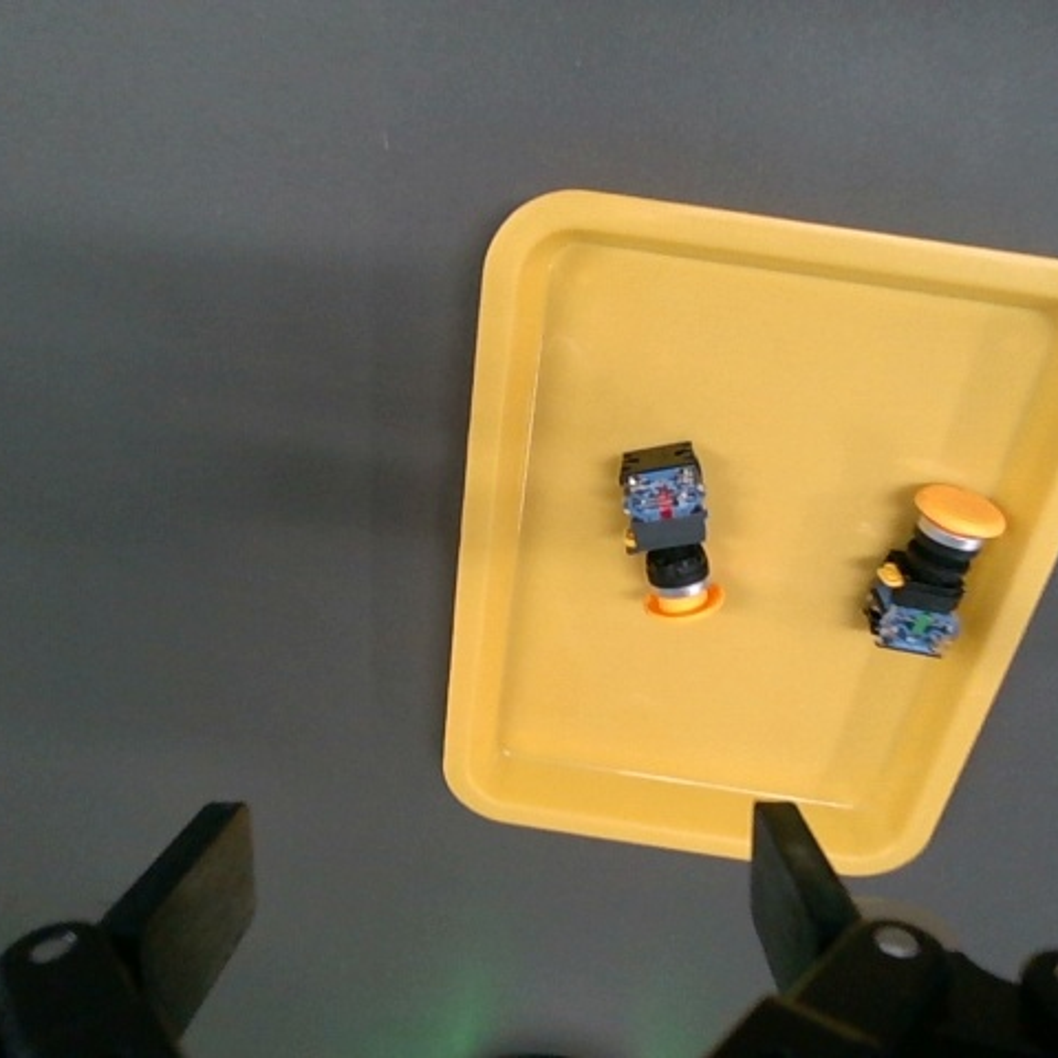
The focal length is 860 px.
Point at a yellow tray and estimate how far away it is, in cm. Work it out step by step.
Position in the image: (840, 369)
Endpoints: (465, 495), (1045, 580)
Span in the image = √((1045 - 465)² + (580 - 495)²) = 586 px
Physical span ≈ 26.4 cm
Depth = focal length × physical span / span in the image = 860 × 26.4 / 586 = 38.7 cm
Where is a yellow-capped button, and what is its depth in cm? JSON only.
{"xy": [964, 512], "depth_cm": 37.5}
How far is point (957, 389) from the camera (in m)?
0.38
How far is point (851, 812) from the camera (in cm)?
48.5
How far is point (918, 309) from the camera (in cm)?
36.2
